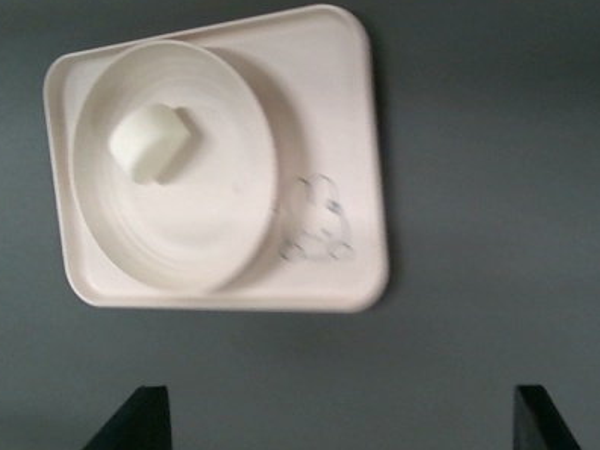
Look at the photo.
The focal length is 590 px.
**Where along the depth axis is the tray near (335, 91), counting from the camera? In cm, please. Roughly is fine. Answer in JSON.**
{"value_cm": 43}

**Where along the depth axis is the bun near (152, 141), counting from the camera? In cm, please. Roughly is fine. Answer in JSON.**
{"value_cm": 47}

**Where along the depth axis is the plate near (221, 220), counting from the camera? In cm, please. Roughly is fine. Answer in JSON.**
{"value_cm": 47}

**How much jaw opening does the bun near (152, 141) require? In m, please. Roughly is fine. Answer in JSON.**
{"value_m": 0.06}

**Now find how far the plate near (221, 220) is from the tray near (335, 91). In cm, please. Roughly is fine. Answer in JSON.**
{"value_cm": 14}

